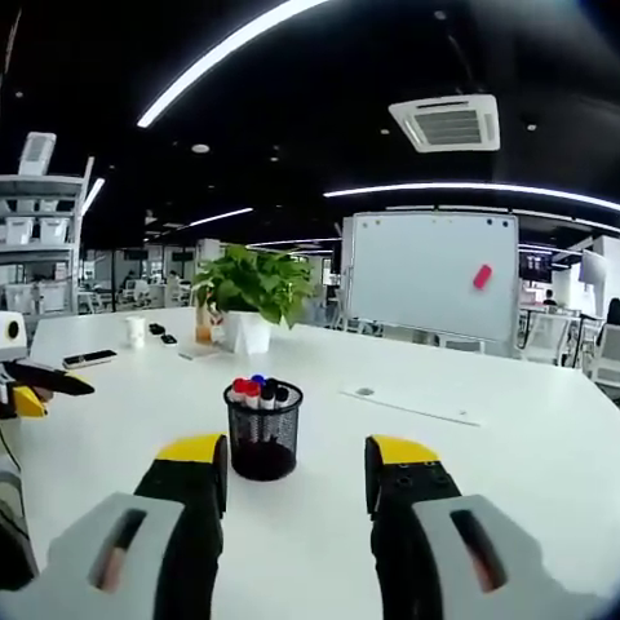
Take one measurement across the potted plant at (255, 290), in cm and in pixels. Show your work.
Real size ≈ 25.8 cm
Edge pixels: (227, 249), (278, 323)
Size in pixels = sqrt((278 - 227)^2 + (323 - 249)^2) = 90 px
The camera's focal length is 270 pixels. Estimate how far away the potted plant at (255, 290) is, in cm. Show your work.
Depth = focal length * real size / size in pixels = 270 * 25.8 / 90 = 77.4 cm
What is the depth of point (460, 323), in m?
1.09
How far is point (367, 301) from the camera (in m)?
1.41
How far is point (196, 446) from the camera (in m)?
0.09
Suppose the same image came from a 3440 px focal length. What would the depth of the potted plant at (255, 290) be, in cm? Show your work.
Depth = focal length * real size / size in pixels = 3440 * 25.8 / 90 = 986.1 cm
